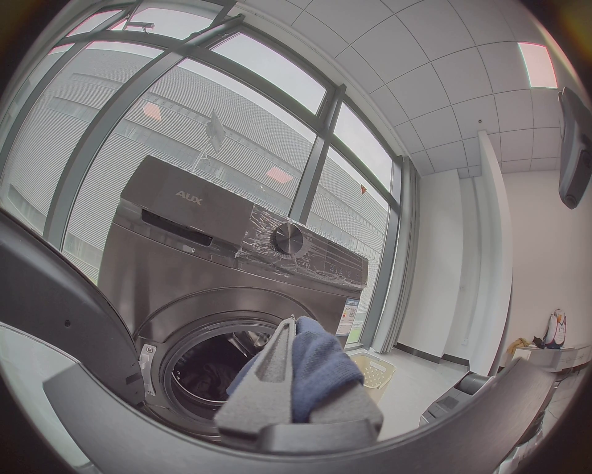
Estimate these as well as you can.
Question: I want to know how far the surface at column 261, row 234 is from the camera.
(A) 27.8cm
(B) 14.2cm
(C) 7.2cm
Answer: A

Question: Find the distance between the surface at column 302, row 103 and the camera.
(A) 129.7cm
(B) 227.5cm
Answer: A

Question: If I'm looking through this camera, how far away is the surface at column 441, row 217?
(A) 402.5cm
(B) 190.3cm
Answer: B

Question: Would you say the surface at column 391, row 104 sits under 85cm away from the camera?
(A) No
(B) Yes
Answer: A

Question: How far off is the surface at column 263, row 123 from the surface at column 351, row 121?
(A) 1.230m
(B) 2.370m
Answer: A

